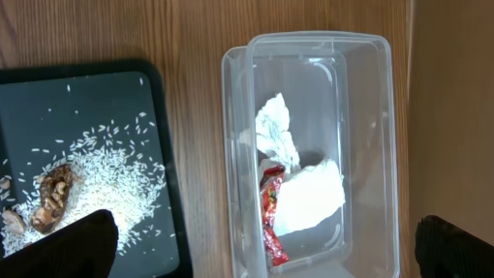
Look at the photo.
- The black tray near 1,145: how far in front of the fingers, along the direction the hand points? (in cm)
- 19.7 centimetres
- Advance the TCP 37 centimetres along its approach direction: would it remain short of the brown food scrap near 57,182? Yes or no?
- no
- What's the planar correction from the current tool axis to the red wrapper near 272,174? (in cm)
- right: 0.4 centimetres / down: 15.5 centimetres
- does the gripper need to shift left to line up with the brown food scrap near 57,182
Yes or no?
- yes
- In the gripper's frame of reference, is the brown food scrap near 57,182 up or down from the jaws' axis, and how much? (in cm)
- down: 12.9 centimetres
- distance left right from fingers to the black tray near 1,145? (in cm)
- left: 27.0 centimetres
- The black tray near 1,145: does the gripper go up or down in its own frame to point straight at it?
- down
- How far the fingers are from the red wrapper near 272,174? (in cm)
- 28.4 centimetres
